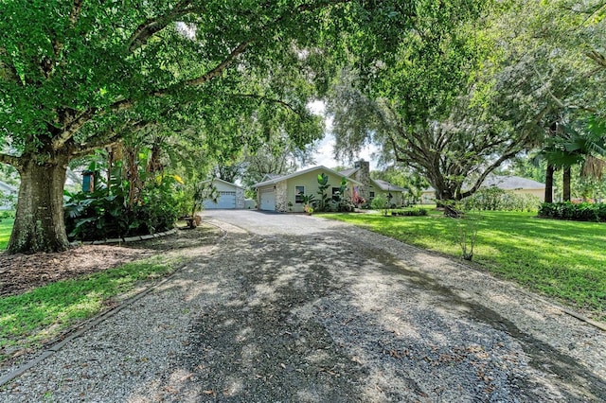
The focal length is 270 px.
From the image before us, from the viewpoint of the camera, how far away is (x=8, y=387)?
2.06 m

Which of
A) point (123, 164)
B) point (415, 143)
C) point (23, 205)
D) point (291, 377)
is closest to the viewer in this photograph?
point (291, 377)

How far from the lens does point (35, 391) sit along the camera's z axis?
203 centimetres

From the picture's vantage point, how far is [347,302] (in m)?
3.80

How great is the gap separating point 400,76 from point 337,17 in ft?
6.46

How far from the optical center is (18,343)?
104 inches

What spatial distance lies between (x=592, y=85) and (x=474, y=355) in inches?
575

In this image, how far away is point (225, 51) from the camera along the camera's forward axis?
5.54 metres

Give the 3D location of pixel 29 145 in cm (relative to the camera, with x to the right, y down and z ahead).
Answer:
(-532, -110, 517)

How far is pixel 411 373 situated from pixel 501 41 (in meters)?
12.2

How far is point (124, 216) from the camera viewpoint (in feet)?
28.6

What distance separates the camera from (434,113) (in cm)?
693

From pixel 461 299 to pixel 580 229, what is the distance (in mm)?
11675

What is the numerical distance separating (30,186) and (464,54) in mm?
10131

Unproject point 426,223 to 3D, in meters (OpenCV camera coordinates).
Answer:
(6.03, 1.09, 12.95)

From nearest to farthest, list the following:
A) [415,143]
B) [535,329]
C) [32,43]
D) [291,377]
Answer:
[291,377] < [535,329] < [32,43] < [415,143]

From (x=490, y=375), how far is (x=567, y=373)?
0.74 meters

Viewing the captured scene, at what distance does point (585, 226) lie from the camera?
12.1m

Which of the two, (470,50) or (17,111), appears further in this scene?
(470,50)

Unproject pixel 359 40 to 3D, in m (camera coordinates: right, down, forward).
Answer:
(1.25, -3.59, 5.90)

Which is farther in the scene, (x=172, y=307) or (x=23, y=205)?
(x=23, y=205)

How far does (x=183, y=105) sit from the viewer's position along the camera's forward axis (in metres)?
6.40

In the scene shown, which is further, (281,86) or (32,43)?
(281,86)
